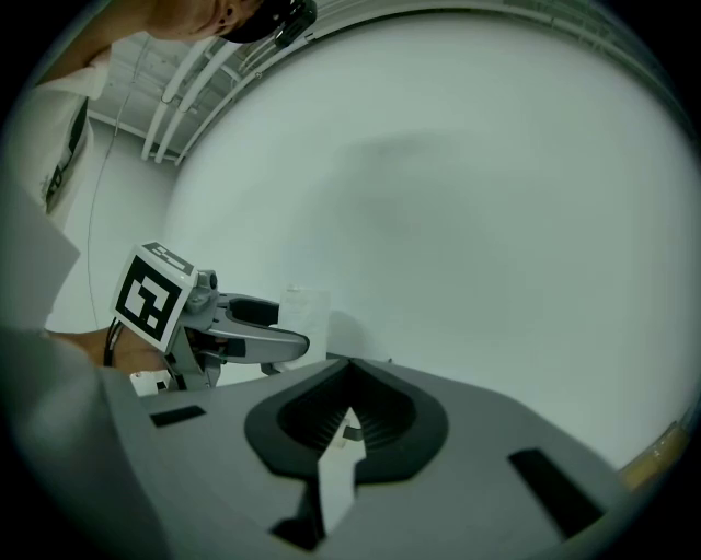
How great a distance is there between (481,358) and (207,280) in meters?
0.35

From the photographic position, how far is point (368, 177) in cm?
25.2

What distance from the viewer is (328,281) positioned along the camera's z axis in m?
0.27

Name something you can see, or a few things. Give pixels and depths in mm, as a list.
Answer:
- roll (305,313): 177 mm

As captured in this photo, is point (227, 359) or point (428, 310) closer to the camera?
point (227, 359)

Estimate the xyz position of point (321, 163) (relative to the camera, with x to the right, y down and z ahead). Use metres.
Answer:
(-0.061, -0.232, 0.293)

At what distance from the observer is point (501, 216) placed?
0.574 feet

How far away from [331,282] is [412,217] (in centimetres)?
16.0

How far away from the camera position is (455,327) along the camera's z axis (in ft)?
0.64

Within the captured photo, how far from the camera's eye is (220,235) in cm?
43.1

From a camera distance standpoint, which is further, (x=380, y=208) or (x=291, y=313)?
(x=380, y=208)

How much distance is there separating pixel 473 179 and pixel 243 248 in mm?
490

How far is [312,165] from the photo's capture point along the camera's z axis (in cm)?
30.1

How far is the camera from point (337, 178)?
27.5cm

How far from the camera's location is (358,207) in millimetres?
256

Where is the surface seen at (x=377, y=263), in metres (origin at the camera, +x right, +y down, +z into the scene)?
(0.038, -0.022, 0.239)
